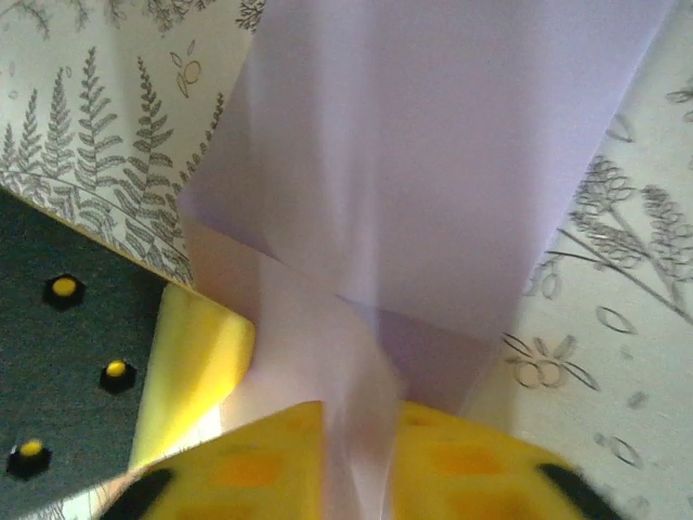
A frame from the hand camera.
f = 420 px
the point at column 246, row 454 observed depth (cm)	7
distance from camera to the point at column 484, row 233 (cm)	9
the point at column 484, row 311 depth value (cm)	9
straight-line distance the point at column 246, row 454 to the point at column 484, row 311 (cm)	5
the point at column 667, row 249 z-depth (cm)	8
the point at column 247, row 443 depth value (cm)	7
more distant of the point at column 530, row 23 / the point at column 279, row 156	point at column 279, row 156
